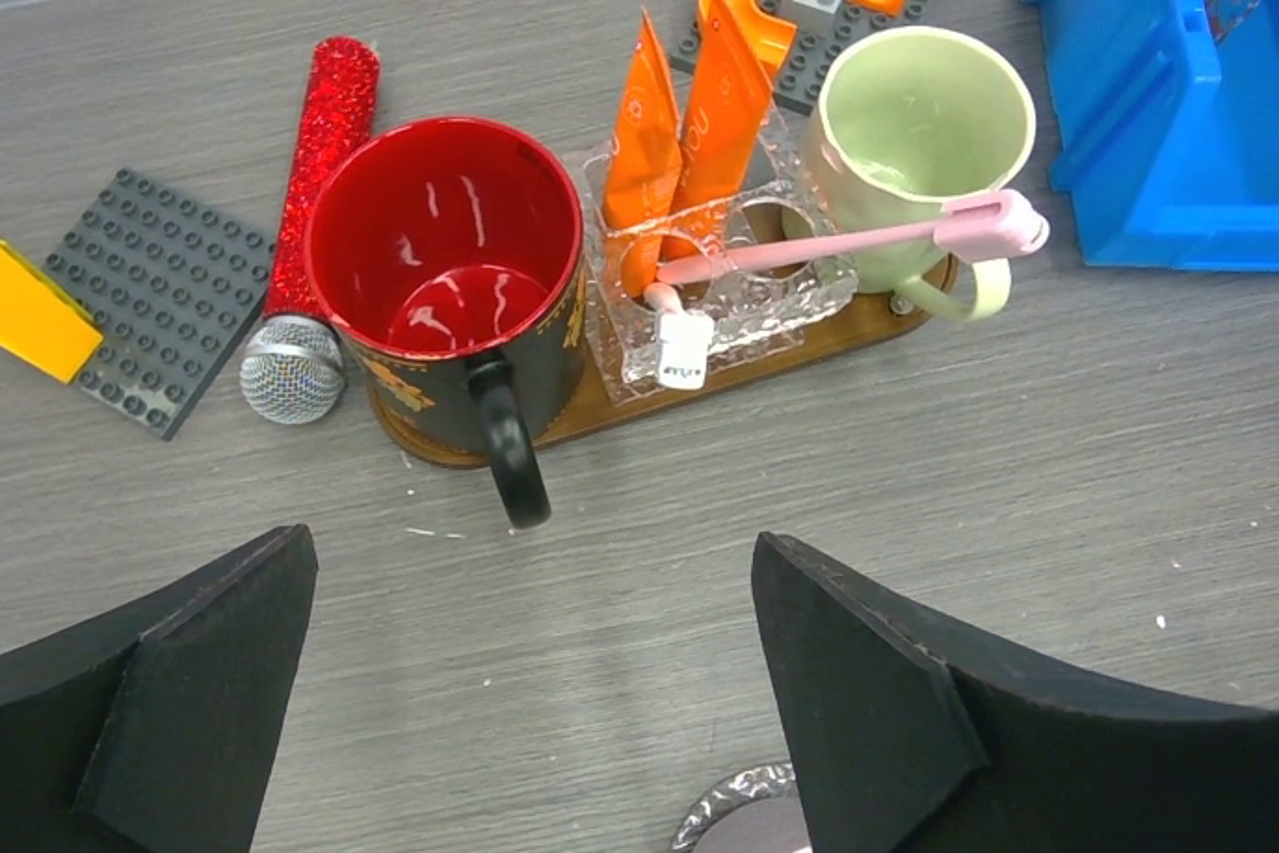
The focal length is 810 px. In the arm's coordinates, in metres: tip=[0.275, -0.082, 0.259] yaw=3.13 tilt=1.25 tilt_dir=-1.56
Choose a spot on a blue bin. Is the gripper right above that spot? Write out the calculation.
Blue bin: pixel (1166, 97)
Going straight down, the gripper lands at: (564, 677)
Error right in the image: about 0.268 m
Error up in the image: about 0.232 m
Image right, in the arm's axes = (cos(yaw), sin(yaw)) = (cos(3.13), sin(3.13)) = (-1.000, 0.012)
Image up, in the arm's axes = (-sin(yaw), cos(yaw)) = (-0.012, -1.000)
Move = error right * image right + error up * image up = 0.268 * (-1.000, 0.012) + 0.232 * (-0.012, -1.000) = (-0.271, -0.229) m
New position = tip + move = (0.275, -0.082) + (-0.271, -0.229) = (0.004, -0.311) m
Length of the move = sqrt((-0.271)^2 + (-0.229)^2) = 0.355 m
Lined up (within 0.02 m)? 0.355 >= 0.02, so no
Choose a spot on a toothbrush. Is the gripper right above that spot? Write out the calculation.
Toothbrush: pixel (989, 227)
Going straight down, the gripper lands at: (564, 677)
Error right in the image: about 0.139 m
Error up in the image: about 0.118 m
Image right, in the arm's axes = (cos(yaw), sin(yaw)) = (cos(3.13), sin(3.13)) = (-1.000, 0.012)
Image up, in the arm's axes = (-sin(yaw), cos(yaw)) = (-0.012, -1.000)
Move = error right * image right + error up * image up = 0.139 * (-1.000, 0.012) + 0.118 * (-0.012, -1.000) = (-0.140, -0.116) m
New position = tip + move = (0.275, -0.082) + (-0.140, -0.116) = (0.135, -0.198) m
Length of the move = sqrt((-0.140)^2 + (-0.116)^2) = 0.182 m
Lined up (within 0.02 m)? 0.182 >= 0.02, so no
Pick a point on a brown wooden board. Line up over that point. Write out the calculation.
Brown wooden board: pixel (865, 324)
Going straight down, the gripper lands at: (564, 677)
Error right in the image: about 0.151 m
Error up in the image: about 0.164 m
Image right, in the arm's axes = (cos(yaw), sin(yaw)) = (cos(3.13), sin(3.13)) = (-1.000, 0.012)
Image up, in the arm's axes = (-sin(yaw), cos(yaw)) = (-0.012, -1.000)
Move = error right * image right + error up * image up = 0.151 * (-1.000, 0.012) + 0.164 * (-0.012, -1.000) = (-0.153, -0.162) m
New position = tip + move = (0.275, -0.082) + (-0.153, -0.162) = (0.122, -0.244) m
Length of the move = sqrt((-0.153)^2 + (-0.162)^2) = 0.223 m
Lined up before the move (within 0.02 m)? 0.223 >= 0.02, so no
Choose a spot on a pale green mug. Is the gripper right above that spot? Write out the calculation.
Pale green mug: pixel (919, 138)
Going straight down, the gripper lands at: (564, 677)
Error right in the image: about 0.175 m
Error up in the image: about 0.242 m
Image right, in the arm's axes = (cos(yaw), sin(yaw)) = (cos(3.13), sin(3.13)) = (-1.000, 0.012)
Image up, in the arm's axes = (-sin(yaw), cos(yaw)) = (-0.012, -1.000)
Move = error right * image right + error up * image up = 0.175 * (-1.000, 0.012) + 0.242 * (-0.012, -1.000) = (-0.178, -0.240) m
New position = tip + move = (0.275, -0.082) + (-0.178, -0.240) = (0.097, -0.322) m
Length of the move = sqrt((-0.178)^2 + (-0.240)^2) = 0.299 m
Lined up (within 0.02 m)? 0.299 >= 0.02, so no
